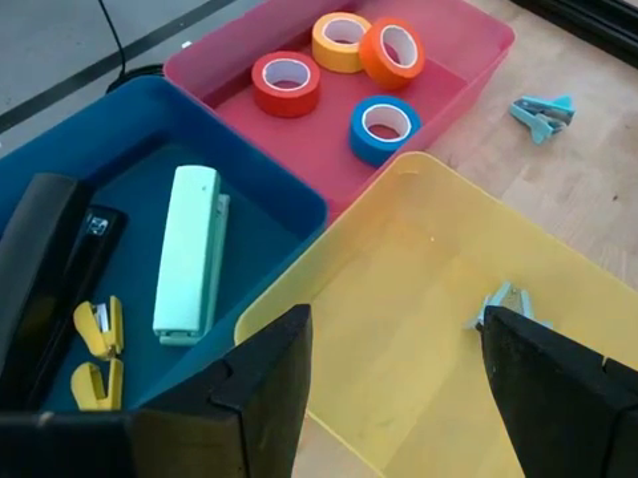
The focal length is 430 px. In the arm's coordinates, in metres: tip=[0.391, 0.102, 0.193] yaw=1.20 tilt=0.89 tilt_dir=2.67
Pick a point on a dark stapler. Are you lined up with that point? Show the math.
Dark stapler: pixel (15, 339)
Going straight down, the gripper lands at: (331, 427)
Error right in the picture ≈ -0.183 m
Error up in the picture ≈ 0.036 m
Picture right, in the arm's axes = (cos(yaw), sin(yaw)) = (cos(1.20), sin(1.20)) = (0.362, 0.932)
Picture up, in the arm's axes = (-sin(yaw), cos(yaw)) = (-0.932, 0.362)
Move = error right × picture right + error up × picture up = -0.183 × (0.362, 0.932) + 0.036 × (-0.932, 0.362) = (-0.100, -0.158) m
New position = tip + move = (0.391, 0.102) + (-0.100, -0.158) = (0.291, -0.056) m
Distance to move = √((-0.100)² + (-0.158)²) = 0.187 m
Lined up (within 0.02 m)? 0.187 ≥ 0.02, so no
